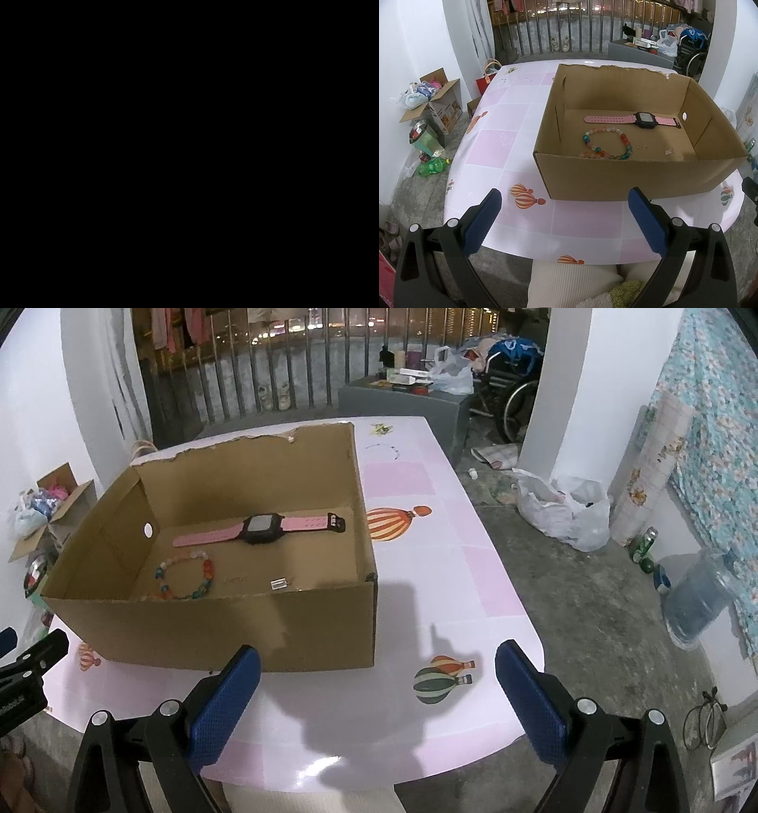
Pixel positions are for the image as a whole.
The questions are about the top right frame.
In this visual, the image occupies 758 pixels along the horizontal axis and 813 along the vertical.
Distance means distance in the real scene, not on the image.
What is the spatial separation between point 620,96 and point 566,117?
0.420 feet

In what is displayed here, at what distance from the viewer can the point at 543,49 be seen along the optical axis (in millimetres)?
1970

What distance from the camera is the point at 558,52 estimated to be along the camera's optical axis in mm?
1993

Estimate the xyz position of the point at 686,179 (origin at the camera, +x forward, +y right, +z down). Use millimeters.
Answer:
(166, 158, 36)

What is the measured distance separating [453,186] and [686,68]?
1.999 m

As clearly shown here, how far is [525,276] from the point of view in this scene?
0.509 meters

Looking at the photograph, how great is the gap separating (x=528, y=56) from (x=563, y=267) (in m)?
2.484

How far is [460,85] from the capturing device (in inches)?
37.92

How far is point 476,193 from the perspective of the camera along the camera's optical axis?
0.782 feet

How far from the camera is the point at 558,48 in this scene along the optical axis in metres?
1.948

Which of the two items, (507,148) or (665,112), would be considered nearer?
(507,148)

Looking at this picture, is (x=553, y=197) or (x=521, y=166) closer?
(x=553, y=197)

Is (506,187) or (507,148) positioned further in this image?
(507,148)

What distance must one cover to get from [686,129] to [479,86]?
1431 millimetres

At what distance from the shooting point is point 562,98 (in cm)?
29.0

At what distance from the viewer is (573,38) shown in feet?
5.957

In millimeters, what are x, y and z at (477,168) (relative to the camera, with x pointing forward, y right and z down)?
(267, -173, 30)
